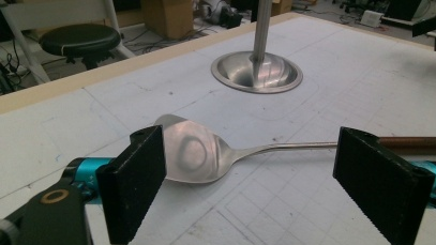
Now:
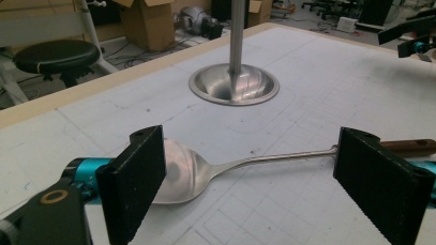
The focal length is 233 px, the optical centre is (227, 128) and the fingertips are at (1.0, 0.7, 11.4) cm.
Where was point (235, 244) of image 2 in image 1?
[256, 226]
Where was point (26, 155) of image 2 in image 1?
[56, 129]
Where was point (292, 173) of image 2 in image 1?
[315, 162]
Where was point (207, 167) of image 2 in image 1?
[229, 151]
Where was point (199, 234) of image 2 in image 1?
[221, 215]
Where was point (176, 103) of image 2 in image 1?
[198, 87]
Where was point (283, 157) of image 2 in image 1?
[305, 146]
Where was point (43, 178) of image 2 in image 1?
[72, 151]
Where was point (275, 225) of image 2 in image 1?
[297, 211]
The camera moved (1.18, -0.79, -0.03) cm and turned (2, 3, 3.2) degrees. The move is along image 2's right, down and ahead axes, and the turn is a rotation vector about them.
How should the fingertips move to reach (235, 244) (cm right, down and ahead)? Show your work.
Match in image 1: (256, 226)
Lens distortion: small
Corrected for the turn = (256, 226) rotated by (-2, -3, -3.2) degrees = (250, 234)
Shift in x = 250 − 235 = 15 px
Pixels from centre = 250 − 227 = 23 px
Depth = (focal length × move right − pixels from centre × move ahead) / shift = (233 × 1.18 − 23 × (-0.03)) / 15 = (274.94 − (-0.69)) / 15 = 275.63 / 15 = 18.4 cm
Right of the camera = (x − centre x) × depth / focal length = (235 − 227) × 18.4 / 233 = 0.6 cm
Down from the camera = (y − centre y) × depth / focal length = (244 − 128) × 18.4 / 233 = 9.2 cm
Offset = (right, down, depth) − fingertips = (0.6, 9.2, 18.4) − (1.0, 0.7, 11.4) = (-0.4, 8.5, 7.0) cm
Between the fingers? no
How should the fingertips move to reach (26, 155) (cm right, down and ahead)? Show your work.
Match in image 1: (56, 129)
Lens distortion: small
Corrected for the turn = (56, 129) rotated by (-2, -3, -3.2) degrees = (37, 148)
Shift in x = 37 − 26 = 11 px
Pixels from centre = 37 − 227 = -190 px
Depth = (focal length × move right − pixels from centre × move ahead) / shift = (233 × 1.18 − (-190) × (-0.03)) / 11 = (274.94 − 5.7) / 11 = 269.24 / 11 = 24.5 cm
Right of the camera ≈ -21.4 cm
Down from the camera ≈ 2.9 cm
Offset = (right, down, depth) − fingertips = (-21.4, 2.9, 24.5) − (1.0, 0.7, 11.4) = (-22.4, 2.2, 13.1) cm
Between the fingers? no
